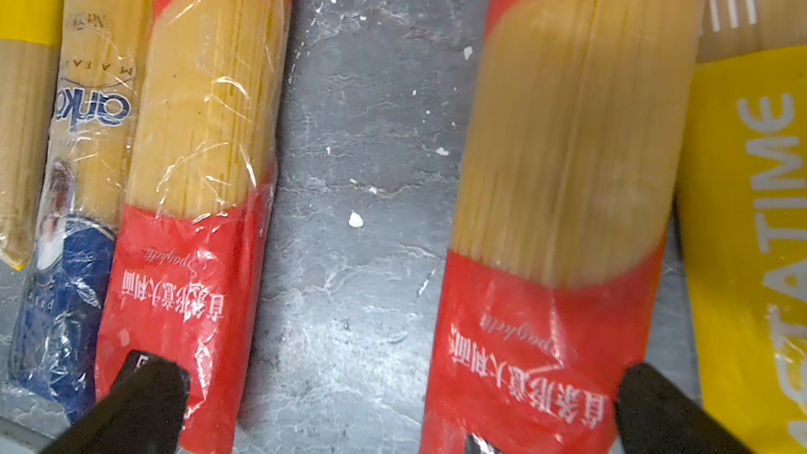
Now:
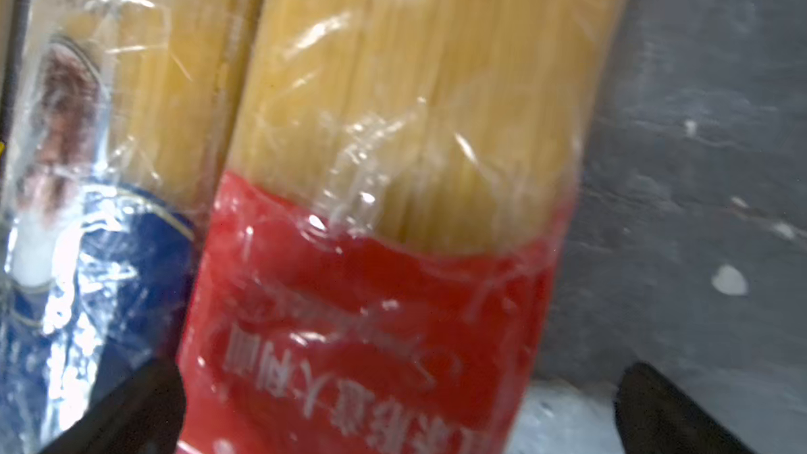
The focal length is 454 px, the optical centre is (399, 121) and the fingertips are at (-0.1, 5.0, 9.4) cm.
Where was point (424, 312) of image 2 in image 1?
[192, 244]
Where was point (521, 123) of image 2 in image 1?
[220, 158]
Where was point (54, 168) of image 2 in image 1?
[53, 214]
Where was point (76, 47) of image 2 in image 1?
[62, 161]
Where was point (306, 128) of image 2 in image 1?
[149, 177]
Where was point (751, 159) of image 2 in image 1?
[354, 160]
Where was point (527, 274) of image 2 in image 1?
[231, 221]
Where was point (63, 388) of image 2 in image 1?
[56, 314]
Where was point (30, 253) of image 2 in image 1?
[44, 254]
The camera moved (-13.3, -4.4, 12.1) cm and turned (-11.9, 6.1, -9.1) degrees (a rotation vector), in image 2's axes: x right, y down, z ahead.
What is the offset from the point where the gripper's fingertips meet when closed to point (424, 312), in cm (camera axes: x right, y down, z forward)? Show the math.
In image 1: (192, 244)
Lens distortion: small
Corrected for the turn = (192, 244) rotated by (11.9, -6.1, 9.1) degrees = (127, 113)
Shift in x = 127 - 424 = -297 px
Pixels from centre = 127 - 399 = -272 px
Depth = (focal length × move right - pixels from centre × move ahead) / shift = (454 × (-13.3) - (-272) × 12.1) / (-297) = (-6038.2 - (-3291.2)) / (-297) = -2747 / (-297) = 9.2 cm
Right of the camera ≈ 0.5 cm
Down from the camera ≈ 3.6 cm
Offset = (right, down, depth) - fingertips = (0.5, 3.6, 9.2) - (-0.1, 5.0, 9.4) = (0.6, -1.4, -0.2) cm
Would the fingertips close on that exact spot? maybe
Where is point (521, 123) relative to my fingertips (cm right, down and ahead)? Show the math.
In image 1: (220, 158)
Lens distortion: small
Corrected for the turn = (220, 158) rotated by (11.9, -6.1, 9.1) degrees = (163, 28)
Shift in x = 163 - 521 = -358 px
Pixels from centre = 163 - 399 = -236 px
Depth = (focal length × move right - pixels from centre × move ahead) / shift = (454 × (-13.3) - (-236) × 12.1) / (-358) = (-6038.2 - (-2855.6)) / (-358) = -3182.6 / (-358) = 8.9 cm
Right of the camera = (x - centre x) × depth / focal length = (521 - 399) × 8.9 / 454 = 2.4 cm
Down from the camera = (y - centre y) × depth / focal length = (123 - 121) × 8.9 / 454 = 0.0 cm
Offset = (right, down, depth) - fingertips = (2.4, 0.0, 8.9) - (-0.1, 5.0, 9.4) = (2.5, -5.0, -0.5) cm
Would the fingertips close on that exact spot? no
